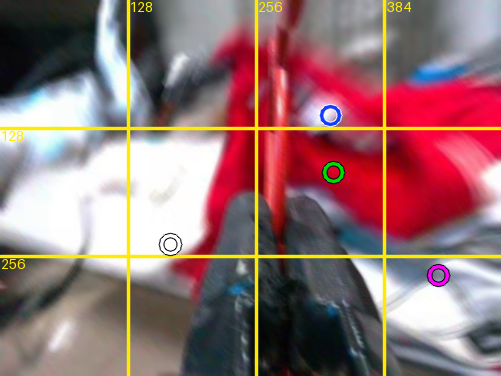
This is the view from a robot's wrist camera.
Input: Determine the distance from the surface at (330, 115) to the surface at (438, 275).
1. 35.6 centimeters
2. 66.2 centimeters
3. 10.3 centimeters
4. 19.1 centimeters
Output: 4
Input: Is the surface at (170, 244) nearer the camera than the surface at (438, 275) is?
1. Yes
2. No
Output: 2
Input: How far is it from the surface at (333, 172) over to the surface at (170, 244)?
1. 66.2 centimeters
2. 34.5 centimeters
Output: 2
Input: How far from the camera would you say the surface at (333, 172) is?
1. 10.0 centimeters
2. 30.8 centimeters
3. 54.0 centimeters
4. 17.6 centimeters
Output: 2
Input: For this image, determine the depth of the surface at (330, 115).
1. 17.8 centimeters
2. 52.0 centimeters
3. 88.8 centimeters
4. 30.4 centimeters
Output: 4
